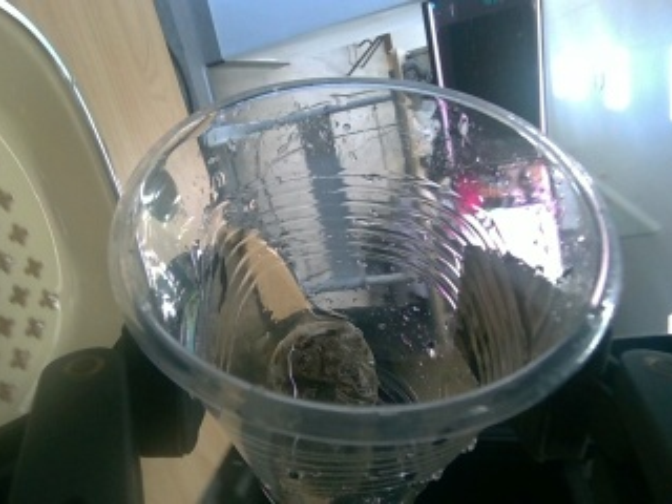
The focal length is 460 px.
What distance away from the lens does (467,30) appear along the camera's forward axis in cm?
171.3

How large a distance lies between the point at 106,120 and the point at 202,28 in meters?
1.561

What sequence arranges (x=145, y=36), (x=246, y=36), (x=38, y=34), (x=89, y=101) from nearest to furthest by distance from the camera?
1. (x=38, y=34)
2. (x=89, y=101)
3. (x=145, y=36)
4. (x=246, y=36)

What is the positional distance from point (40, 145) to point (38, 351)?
0.071 m

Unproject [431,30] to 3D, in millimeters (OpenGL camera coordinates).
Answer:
(345, 807, -1684)

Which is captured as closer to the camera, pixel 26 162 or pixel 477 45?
pixel 26 162

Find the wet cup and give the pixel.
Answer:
(364, 274)

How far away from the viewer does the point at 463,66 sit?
1.754 metres

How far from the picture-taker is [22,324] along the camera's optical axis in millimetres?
145

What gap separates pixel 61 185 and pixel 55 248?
0.023 metres

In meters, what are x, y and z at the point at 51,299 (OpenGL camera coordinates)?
(-0.102, -0.017, -0.156)

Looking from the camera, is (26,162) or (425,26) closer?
(26,162)

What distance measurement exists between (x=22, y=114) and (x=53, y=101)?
1.1cm

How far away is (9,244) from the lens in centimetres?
14.3

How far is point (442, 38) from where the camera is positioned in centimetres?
170.0

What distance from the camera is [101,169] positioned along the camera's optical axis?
0.157 metres

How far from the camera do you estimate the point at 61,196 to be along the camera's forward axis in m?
0.157

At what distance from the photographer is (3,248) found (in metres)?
0.141
